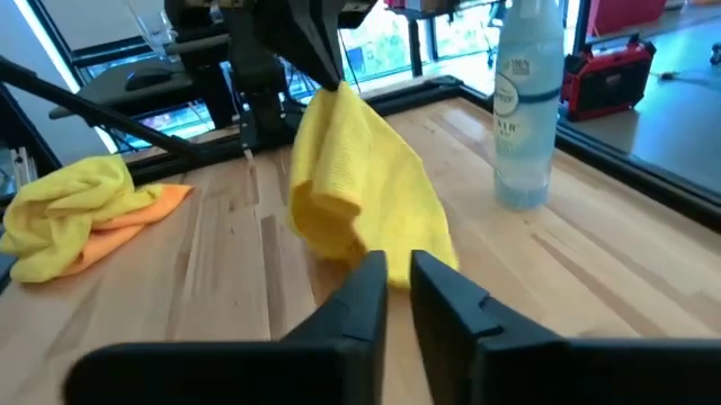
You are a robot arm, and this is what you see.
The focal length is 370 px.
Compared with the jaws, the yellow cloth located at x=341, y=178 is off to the left.
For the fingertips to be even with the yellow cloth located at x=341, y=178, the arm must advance 13.5 cm.
